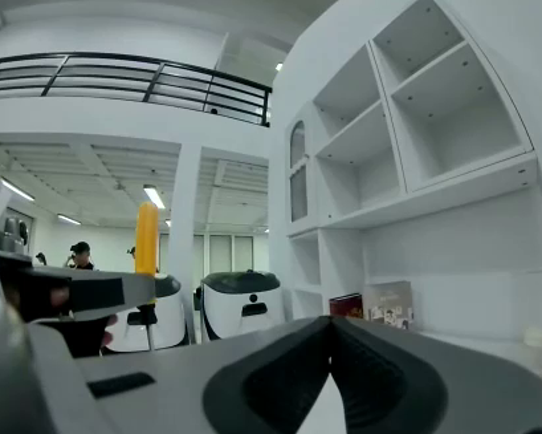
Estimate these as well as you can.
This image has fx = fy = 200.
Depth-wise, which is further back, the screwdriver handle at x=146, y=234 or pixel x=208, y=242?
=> Pixel x=208, y=242
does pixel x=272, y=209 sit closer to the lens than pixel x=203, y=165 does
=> Yes
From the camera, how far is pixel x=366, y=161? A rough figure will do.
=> About 0.9 meters
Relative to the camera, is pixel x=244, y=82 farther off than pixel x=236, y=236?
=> No
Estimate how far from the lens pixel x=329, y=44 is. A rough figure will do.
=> About 1.3 meters
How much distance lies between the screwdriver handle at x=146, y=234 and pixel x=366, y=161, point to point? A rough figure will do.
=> About 0.9 meters
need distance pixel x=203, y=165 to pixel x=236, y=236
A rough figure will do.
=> About 3.6 meters
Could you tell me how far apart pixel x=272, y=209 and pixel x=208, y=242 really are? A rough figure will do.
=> About 4.4 meters
